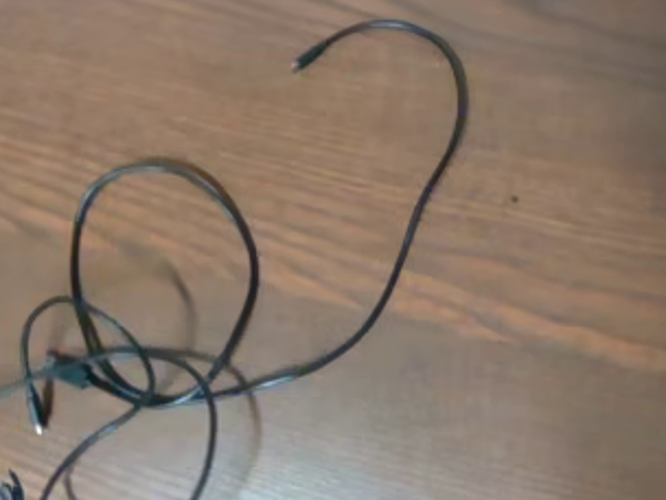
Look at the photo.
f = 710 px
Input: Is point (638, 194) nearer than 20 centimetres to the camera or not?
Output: No.
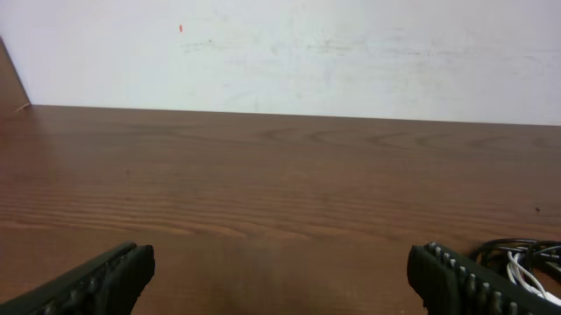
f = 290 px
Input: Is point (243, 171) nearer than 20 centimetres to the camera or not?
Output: No.
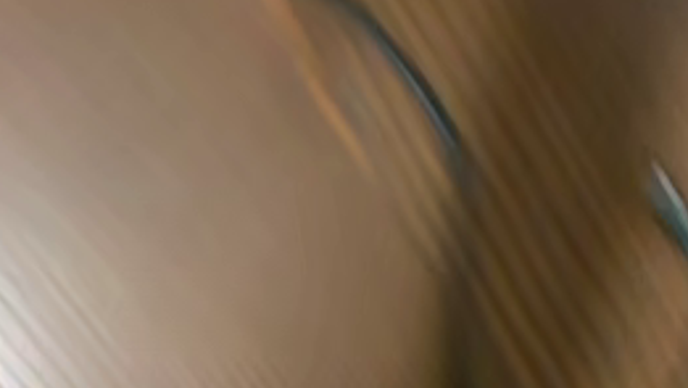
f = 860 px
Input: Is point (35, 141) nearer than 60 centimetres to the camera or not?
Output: Yes.
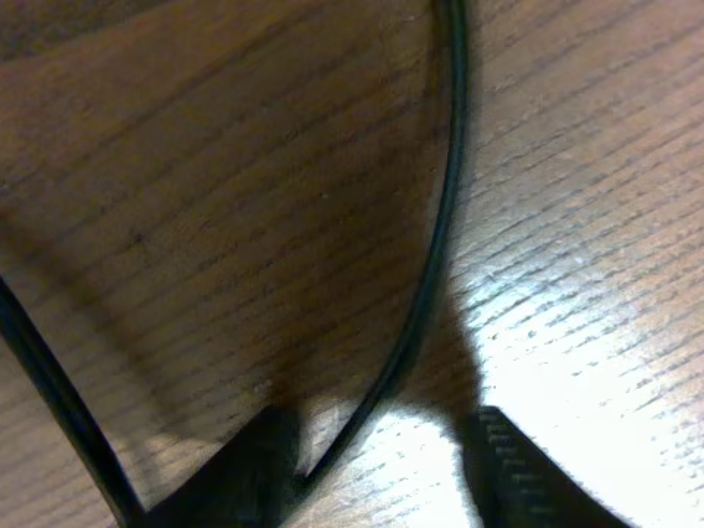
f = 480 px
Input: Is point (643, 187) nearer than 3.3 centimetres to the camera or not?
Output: No.
